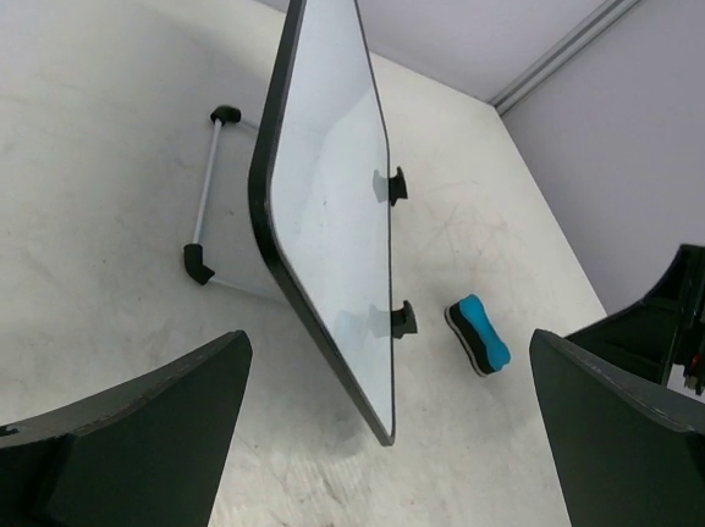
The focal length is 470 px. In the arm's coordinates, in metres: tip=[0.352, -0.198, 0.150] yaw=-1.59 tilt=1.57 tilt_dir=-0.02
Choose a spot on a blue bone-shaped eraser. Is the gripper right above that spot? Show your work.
Blue bone-shaped eraser: pixel (466, 316)
Going straight down, the gripper lands at: (205, 451)
Gap right in the picture ≈ 0.195 m
Gap up in the picture ≈ 0.162 m
Picture right, in the arm's axes = (cos(yaw), sin(yaw)) = (cos(-1.59), sin(-1.59)) = (-0.019, -1.000)
Picture up, in the arm's axes = (-sin(yaw), cos(yaw)) = (1.000, -0.019)
Move = gap right × picture right + gap up × picture up = 0.195 × (-0.019, -1.000) + 0.162 × (1.000, -0.019) = (0.158, -0.198) m
Target = tip + move = (0.352, -0.198) + (0.158, -0.198) = (0.510, -0.396) m
Distance to move = √(0.158² + (-0.198)²) = 0.253 m
Lined up (within 0.02 m)? 0.253 ≥ 0.02, so no
